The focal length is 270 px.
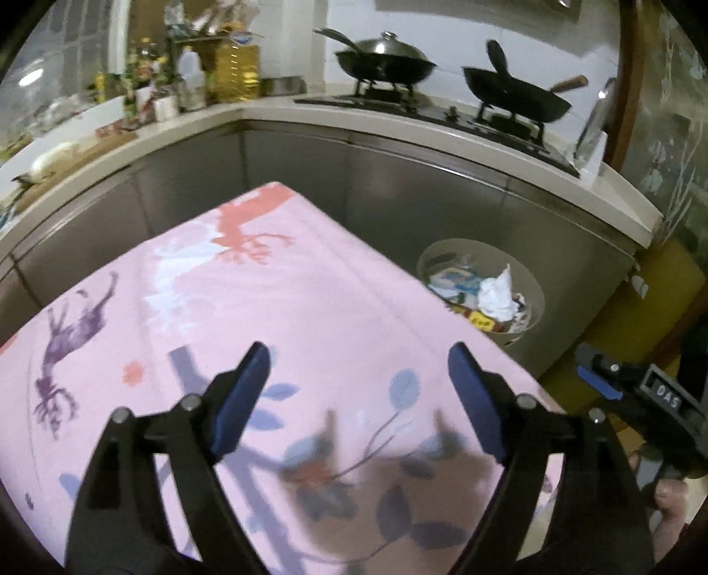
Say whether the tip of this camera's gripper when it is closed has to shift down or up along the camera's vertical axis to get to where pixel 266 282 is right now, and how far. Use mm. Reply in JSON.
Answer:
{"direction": "up", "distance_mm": 31}

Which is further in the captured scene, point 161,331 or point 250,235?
point 250,235

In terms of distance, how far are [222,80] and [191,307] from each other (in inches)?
37.24

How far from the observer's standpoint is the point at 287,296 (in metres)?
0.292

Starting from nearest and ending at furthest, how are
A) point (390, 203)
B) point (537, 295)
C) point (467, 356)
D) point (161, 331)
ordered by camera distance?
point (467, 356) → point (161, 331) → point (537, 295) → point (390, 203)

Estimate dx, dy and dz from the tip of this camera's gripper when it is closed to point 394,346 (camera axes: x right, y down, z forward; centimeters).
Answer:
(3.6, 3.0, 12.8)

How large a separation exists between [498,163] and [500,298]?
0.283 metres

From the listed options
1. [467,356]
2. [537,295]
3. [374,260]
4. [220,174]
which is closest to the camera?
[467,356]

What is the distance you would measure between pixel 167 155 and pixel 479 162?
740mm

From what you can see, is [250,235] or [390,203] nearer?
[250,235]

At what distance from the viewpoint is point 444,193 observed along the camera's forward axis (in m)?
0.557

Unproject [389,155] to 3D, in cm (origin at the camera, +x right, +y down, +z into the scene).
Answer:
(7.0, -28.1, 56.9)

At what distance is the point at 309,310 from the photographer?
0.281 m

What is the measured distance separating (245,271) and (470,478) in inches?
12.75

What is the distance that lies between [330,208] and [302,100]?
338 millimetres

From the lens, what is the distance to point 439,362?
24.9 centimetres

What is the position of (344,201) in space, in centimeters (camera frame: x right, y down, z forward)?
(-3.4, -20.7, 69.7)

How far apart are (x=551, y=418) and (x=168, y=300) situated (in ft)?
1.150

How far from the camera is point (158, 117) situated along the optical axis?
0.610 meters

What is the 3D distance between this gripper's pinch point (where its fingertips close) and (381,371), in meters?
0.122

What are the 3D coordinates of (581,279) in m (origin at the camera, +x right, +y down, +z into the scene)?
(0.528, 0.000, 0.488)

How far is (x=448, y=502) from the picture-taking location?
0.514 ft

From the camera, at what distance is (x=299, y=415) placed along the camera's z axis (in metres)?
0.202

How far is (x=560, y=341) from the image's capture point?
602mm

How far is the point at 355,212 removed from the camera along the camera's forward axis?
703 mm

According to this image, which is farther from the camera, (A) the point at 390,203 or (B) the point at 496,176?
(A) the point at 390,203

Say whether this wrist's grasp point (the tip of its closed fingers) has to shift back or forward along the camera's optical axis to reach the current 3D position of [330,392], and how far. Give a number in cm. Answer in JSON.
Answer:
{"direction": "forward", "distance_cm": 9.1}
